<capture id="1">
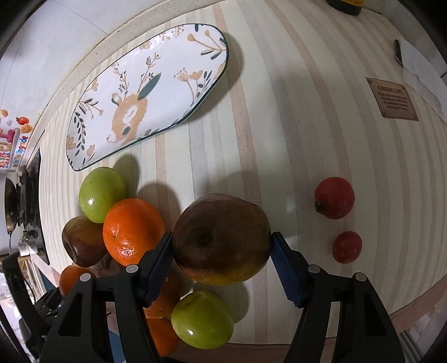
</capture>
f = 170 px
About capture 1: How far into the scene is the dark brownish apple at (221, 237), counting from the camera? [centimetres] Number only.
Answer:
8.7
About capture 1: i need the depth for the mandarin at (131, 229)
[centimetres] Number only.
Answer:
11.9
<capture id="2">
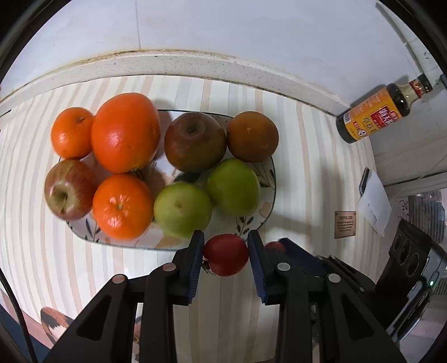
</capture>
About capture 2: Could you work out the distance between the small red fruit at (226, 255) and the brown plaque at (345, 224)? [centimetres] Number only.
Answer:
27.6
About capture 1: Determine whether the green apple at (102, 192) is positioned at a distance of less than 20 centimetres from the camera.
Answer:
yep
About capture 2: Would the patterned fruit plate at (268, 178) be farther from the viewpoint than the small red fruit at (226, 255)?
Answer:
yep
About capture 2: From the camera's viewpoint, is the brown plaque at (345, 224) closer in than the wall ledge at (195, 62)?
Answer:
nope
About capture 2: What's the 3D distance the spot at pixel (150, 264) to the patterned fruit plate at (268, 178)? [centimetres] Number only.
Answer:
17.8
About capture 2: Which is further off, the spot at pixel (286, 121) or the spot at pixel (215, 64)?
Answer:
spot at pixel (286, 121)
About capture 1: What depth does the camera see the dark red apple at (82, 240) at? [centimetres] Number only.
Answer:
13.7
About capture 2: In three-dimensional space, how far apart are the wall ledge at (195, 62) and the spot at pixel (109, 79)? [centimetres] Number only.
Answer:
14.7
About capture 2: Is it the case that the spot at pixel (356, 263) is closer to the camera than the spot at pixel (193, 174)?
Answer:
nope
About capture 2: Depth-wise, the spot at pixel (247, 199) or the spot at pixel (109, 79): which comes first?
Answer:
spot at pixel (247, 199)
